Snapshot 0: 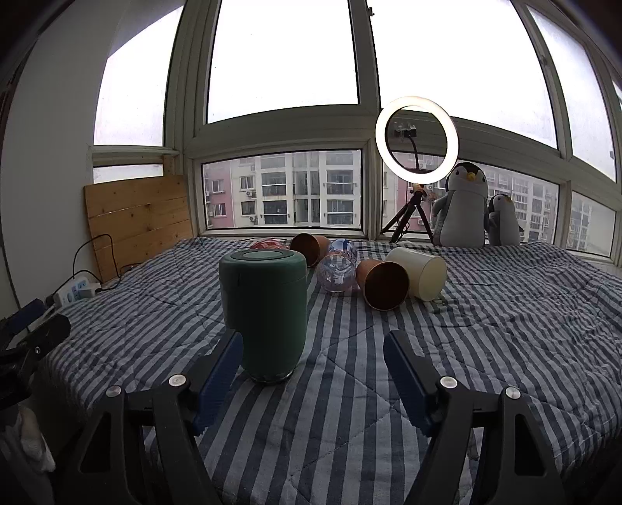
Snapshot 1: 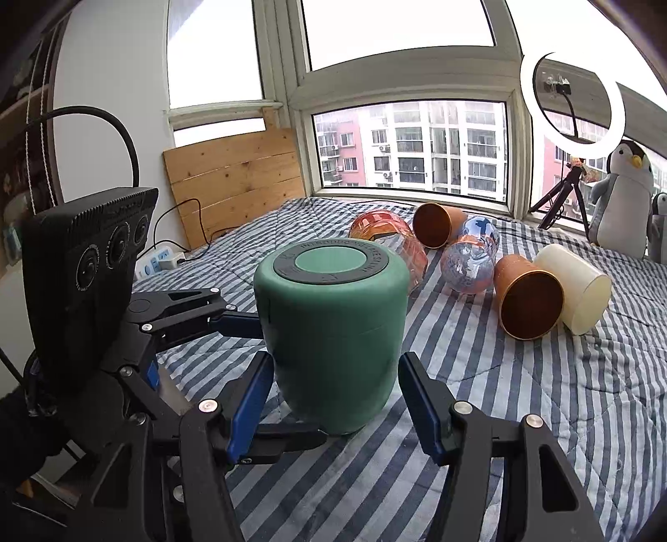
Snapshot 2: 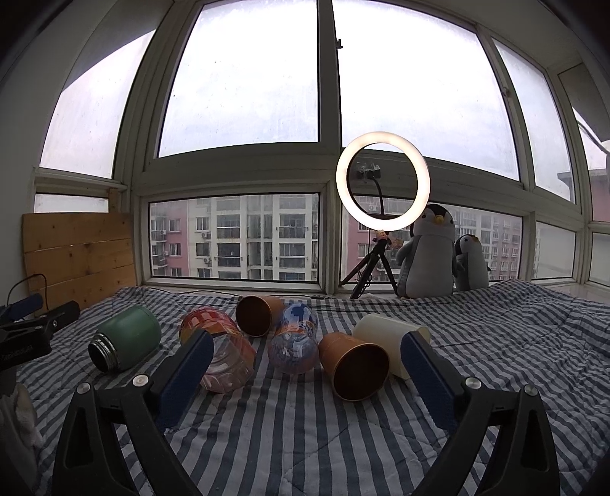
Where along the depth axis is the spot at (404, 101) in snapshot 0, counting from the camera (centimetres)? 48.1 centimeters
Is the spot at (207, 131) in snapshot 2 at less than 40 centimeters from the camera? nope
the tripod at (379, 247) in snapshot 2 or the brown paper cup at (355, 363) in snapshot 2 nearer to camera the brown paper cup
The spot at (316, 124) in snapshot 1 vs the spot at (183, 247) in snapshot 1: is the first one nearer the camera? nope
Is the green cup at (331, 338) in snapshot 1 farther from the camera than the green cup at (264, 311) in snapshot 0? nope
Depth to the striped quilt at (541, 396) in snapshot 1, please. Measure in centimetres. 14.2 centimeters
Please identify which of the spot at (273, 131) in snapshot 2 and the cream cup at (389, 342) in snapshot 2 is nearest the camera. the cream cup at (389, 342) in snapshot 2
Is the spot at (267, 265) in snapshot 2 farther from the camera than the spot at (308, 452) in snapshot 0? yep
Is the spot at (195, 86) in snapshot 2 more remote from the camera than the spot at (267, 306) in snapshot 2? yep
